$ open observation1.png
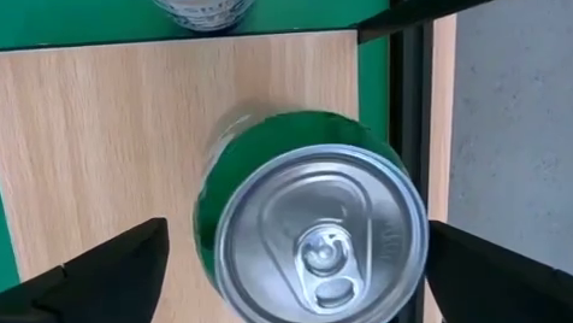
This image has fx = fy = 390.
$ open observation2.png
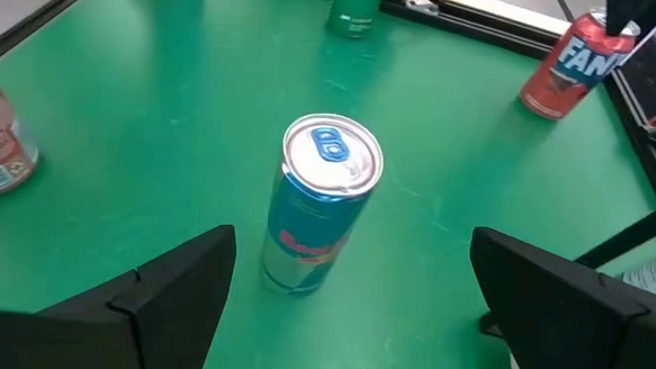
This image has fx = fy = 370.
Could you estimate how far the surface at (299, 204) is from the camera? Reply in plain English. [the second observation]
The distance from the camera to the surface at (299, 204) is 7 inches.
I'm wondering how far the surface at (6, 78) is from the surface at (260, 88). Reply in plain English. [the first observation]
The straight-line distance between the surface at (260, 88) and the surface at (6, 78) is 5 inches.
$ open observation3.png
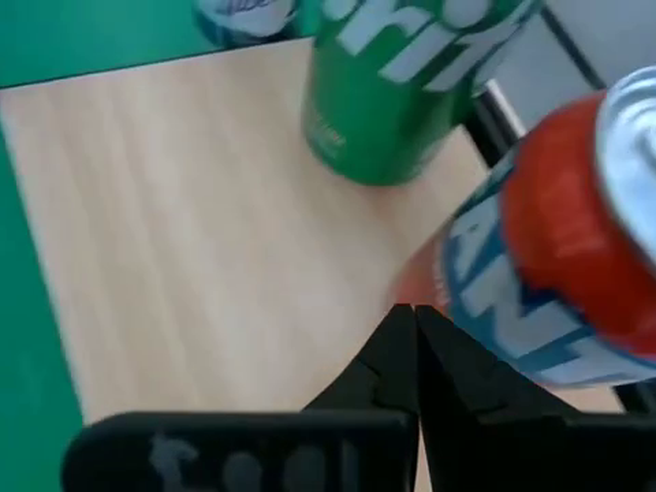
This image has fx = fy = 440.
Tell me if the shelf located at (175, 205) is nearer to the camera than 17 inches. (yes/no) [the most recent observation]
Yes
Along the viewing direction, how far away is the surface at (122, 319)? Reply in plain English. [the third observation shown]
Along the camera's viewing axis, the surface at (122, 319) is 7 inches out.
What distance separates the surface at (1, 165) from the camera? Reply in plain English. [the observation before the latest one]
The camera depth at the surface at (1, 165) is 10 inches.
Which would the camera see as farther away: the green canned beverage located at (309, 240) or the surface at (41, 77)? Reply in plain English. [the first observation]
Of the green canned beverage located at (309, 240) and the surface at (41, 77), the more distant from the viewpoint is the surface at (41, 77).
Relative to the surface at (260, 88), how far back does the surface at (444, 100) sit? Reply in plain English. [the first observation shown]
Measured from the camera, the surface at (444, 100) sits behind the surface at (260, 88) by 2 inches.
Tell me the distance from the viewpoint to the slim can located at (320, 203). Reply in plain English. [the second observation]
The estimated depth of the slim can located at (320, 203) from the camera is 7 inches.
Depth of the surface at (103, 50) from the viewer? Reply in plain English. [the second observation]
The surface at (103, 50) has a depth from the camera of 15 inches.
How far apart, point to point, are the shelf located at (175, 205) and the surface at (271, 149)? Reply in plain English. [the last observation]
The 3D distance between the shelf located at (175, 205) and the surface at (271, 149) comes to 2 inches.
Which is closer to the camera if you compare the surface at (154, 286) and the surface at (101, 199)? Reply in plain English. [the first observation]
The surface at (154, 286) and the surface at (101, 199) differ in depth, and the closer of them is the surface at (154, 286).
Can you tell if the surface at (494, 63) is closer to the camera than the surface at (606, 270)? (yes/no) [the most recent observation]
No
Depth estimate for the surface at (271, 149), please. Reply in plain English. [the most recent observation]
From the lens, the surface at (271, 149) is about 8 inches away.
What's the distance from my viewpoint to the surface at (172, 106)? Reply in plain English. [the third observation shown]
The z-distance from the camera to the surface at (172, 106) is 8 inches.
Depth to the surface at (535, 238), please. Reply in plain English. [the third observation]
The surface at (535, 238) sits 4 inches from the camera.
